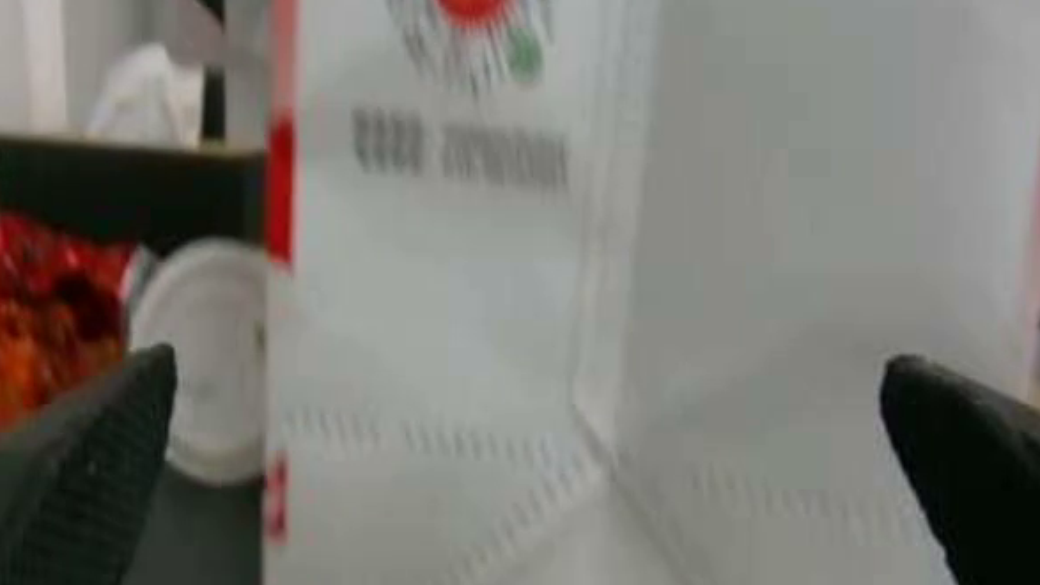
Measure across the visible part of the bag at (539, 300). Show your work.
Real size ≈ 18.0 cm
Edges: (269, 297), (1035, 306)
Apparent size = √((1035 − 269)² + (306 − 297)²) = 766 px
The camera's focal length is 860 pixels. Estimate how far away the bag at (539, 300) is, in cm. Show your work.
Depth = focal length × real size / apparent size = 860 × 18.0 / 766 = 20.2 cm
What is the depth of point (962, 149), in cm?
18.3
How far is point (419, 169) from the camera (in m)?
0.211
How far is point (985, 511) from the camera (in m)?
0.101
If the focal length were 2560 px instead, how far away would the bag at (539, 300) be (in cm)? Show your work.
Depth = focal length × real size / apparent size = 2560 × 18.0 / 766 = 60.2 cm
